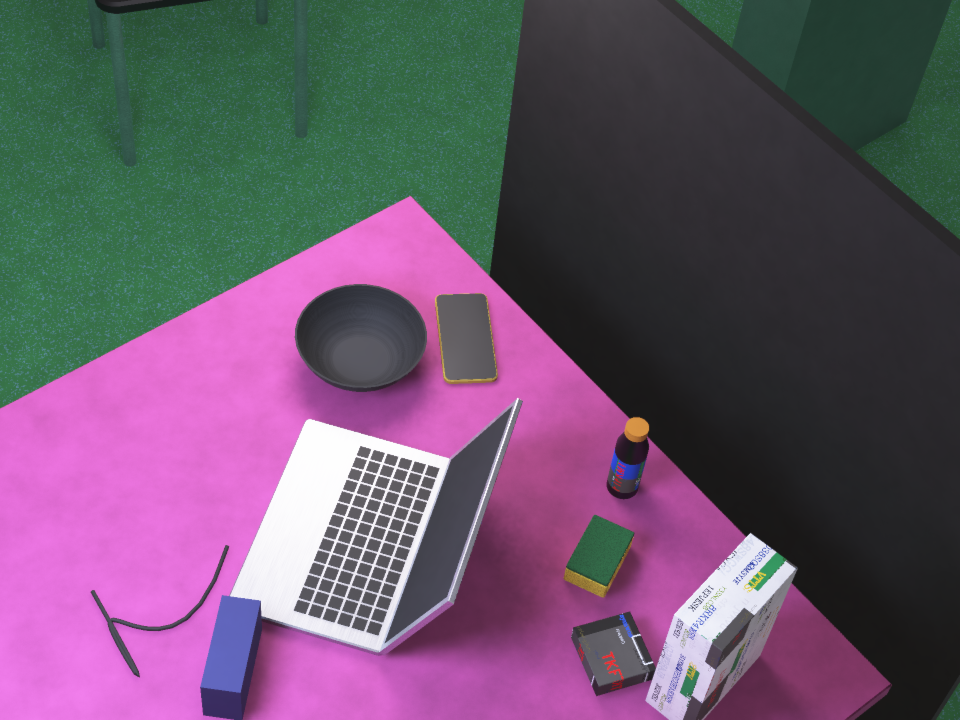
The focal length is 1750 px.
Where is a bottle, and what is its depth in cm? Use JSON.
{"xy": [629, 459], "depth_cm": 226.3}
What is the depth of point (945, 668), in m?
2.44
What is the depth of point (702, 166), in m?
2.35
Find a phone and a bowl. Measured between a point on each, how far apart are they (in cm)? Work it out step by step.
Phone: pixel (465, 338), depth ≈ 247.1 cm
Bowl: pixel (360, 337), depth ≈ 246.3 cm
Gap in the image plane ≈ 14.7 cm
Depth gap = 247.1 − 246.3 = 0.8 cm
Total distance = √(gap in the image plane² + depth gap²) = √(14.7² + 0.8²) = 14.7 cm
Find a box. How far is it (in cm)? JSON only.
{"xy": [720, 631], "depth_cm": 197.8}
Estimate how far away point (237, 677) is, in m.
2.05
